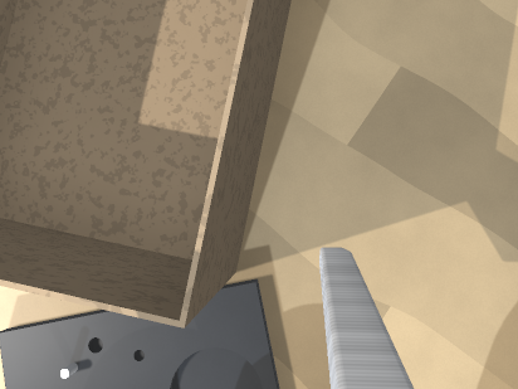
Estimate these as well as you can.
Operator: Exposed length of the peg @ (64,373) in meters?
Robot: 0.01
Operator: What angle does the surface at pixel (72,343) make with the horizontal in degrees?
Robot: 0
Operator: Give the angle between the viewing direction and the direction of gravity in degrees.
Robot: 4
